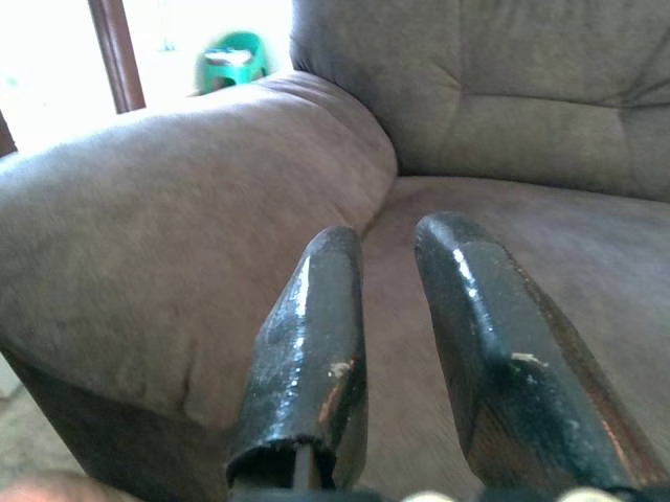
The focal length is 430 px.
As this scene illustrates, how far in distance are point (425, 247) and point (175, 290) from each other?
0.646 ft

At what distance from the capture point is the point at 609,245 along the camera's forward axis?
439mm

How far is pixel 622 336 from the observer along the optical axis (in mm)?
329

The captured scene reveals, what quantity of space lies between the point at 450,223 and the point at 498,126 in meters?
0.60

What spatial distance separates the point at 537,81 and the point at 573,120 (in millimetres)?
77

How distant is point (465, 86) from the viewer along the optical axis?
0.62 metres

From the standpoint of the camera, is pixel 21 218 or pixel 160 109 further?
pixel 160 109

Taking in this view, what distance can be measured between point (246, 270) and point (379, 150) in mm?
383

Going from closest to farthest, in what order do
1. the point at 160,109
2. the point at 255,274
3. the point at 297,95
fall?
1. the point at 255,274
2. the point at 160,109
3. the point at 297,95

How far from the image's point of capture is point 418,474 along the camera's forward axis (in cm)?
27.9

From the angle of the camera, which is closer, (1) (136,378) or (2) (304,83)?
(1) (136,378)

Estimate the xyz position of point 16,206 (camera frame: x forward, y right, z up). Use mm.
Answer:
(254, -193, 22)

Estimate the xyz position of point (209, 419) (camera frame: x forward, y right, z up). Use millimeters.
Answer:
(262, -78, -111)

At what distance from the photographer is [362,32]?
634 millimetres

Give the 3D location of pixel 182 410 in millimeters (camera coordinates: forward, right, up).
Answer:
(254, -92, -102)

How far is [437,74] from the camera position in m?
0.62

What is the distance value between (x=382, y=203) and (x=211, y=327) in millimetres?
354

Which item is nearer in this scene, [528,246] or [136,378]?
[136,378]

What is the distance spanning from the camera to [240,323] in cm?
26.6

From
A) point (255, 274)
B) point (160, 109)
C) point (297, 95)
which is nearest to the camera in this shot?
point (255, 274)

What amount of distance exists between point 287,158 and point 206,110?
0.10 metres

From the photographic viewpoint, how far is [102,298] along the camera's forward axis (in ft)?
0.78

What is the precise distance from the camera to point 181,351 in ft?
0.80
